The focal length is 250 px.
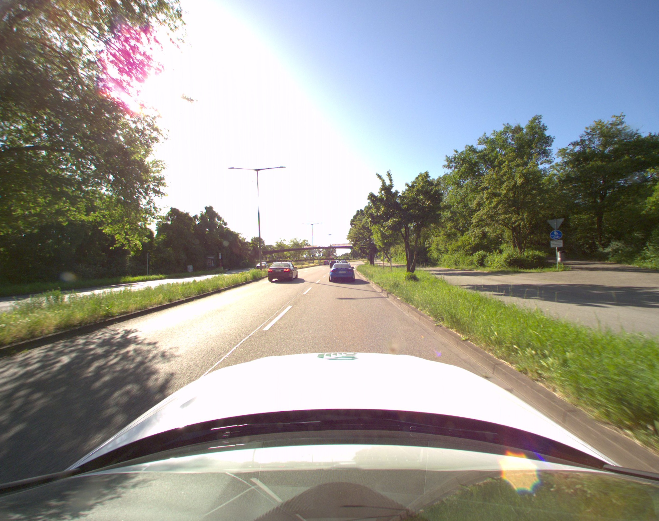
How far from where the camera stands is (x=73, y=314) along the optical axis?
221 inches

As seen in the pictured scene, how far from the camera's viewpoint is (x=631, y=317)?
195 inches

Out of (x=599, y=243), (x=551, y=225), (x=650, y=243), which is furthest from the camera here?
(x=551, y=225)

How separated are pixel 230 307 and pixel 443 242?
97.3ft

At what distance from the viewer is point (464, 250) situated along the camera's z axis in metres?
26.4

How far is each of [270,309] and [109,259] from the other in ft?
119

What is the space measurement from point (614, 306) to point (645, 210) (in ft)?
59.7

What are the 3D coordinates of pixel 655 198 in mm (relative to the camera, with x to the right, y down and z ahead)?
(16194, -3023, 12430)

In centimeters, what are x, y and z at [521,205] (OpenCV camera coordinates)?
(1386, -389, 1828)

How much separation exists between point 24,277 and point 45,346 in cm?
2830

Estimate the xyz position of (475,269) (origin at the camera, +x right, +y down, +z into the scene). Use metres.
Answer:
(12.49, 0.87, 21.77)

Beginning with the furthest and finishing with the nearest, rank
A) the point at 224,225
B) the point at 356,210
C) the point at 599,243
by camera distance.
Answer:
the point at 224,225 → the point at 356,210 → the point at 599,243

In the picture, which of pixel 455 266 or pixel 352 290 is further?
pixel 455 266

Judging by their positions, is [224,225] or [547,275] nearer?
[547,275]

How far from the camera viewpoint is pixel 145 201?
863 cm

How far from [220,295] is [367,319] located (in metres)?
7.82

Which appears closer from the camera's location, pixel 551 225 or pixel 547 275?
pixel 547 275

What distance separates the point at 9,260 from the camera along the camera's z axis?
72.5 feet

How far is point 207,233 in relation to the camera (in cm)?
5298

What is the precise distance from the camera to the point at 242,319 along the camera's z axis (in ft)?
21.8

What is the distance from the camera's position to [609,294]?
7.33 metres

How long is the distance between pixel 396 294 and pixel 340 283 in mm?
7478

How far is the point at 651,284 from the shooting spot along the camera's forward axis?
343 inches
